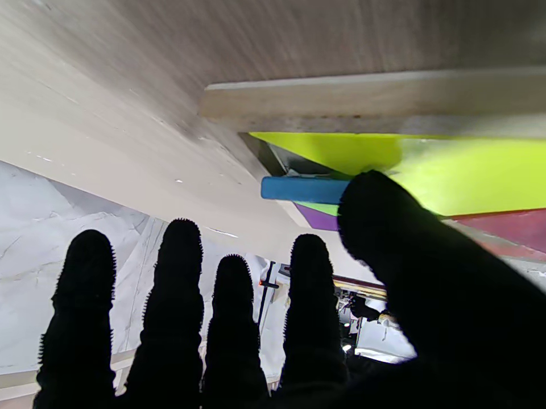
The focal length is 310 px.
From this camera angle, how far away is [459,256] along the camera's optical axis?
6.6 cm

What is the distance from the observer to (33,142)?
20.3 centimetres

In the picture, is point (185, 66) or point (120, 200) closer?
point (185, 66)

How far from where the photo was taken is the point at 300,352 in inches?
4.36

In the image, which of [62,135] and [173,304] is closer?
[173,304]

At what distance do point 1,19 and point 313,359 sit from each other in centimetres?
14.5

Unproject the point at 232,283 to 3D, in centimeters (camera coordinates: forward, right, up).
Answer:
(11.8, -1.6, -3.0)

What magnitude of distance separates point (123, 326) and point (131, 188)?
1.282ft

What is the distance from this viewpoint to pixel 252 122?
0.090m

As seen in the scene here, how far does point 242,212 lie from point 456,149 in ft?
0.780

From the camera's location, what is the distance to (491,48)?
68 millimetres

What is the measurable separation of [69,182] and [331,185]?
335 mm

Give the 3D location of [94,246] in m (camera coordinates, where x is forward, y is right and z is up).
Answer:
(0.096, -0.060, -0.014)

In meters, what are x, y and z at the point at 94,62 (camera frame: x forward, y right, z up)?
(0.096, -0.059, 0.047)

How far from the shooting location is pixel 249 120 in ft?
0.292

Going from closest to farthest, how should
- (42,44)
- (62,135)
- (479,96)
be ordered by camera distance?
(479,96), (42,44), (62,135)

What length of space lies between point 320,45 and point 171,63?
4.5 centimetres

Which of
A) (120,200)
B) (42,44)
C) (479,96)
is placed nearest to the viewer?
(479,96)

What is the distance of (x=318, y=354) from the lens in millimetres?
110

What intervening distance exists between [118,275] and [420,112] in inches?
23.01

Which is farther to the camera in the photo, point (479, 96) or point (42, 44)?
point (42, 44)

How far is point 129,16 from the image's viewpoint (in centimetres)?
7.5

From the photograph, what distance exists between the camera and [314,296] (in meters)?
0.118
